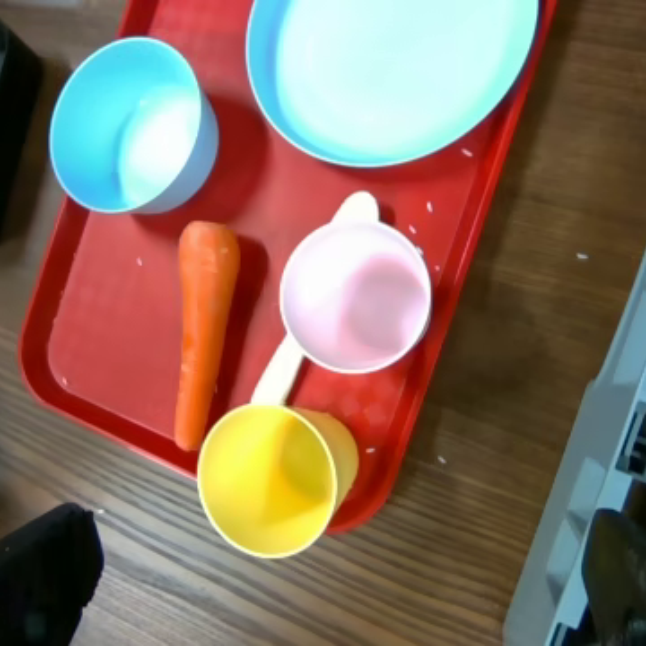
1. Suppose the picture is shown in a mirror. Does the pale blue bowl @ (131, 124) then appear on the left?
no
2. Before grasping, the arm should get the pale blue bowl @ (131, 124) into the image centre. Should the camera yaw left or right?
left
